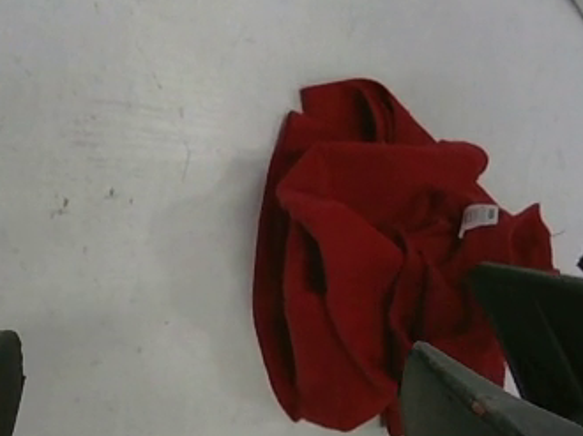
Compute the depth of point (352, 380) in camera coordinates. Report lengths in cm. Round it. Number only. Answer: 35
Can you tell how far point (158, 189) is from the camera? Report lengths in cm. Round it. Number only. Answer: 35
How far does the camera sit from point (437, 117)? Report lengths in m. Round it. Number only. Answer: 0.50
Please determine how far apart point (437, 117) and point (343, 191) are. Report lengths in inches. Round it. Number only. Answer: 6
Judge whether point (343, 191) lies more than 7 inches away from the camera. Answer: Yes
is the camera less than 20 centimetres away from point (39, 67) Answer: No
